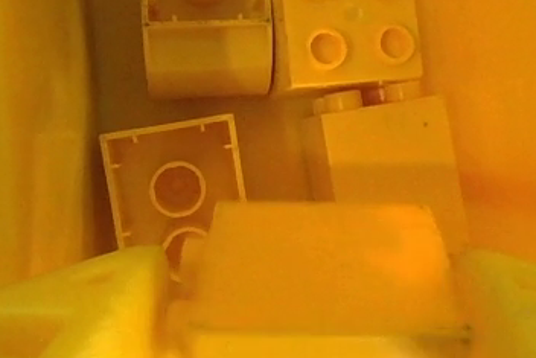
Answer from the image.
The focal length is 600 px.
how far left right up down to get on the open yellow plastic bin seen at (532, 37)
Use centimeters. No need to be exact. Tell me briefly.
=> About 5 centimeters right and 2 centimeters up.
How far forward of the tool tip is the open yellow plastic bin, along the tool axis (centimeters)? No need to be exact. Tell me briefly.
=> Estimated 6 centimeters.
I'd like the distance from the camera to the plain yellow lego brick. Use centimeters. No need to be exact. Tell me briefly.
=> I'd say 9 centimeters.
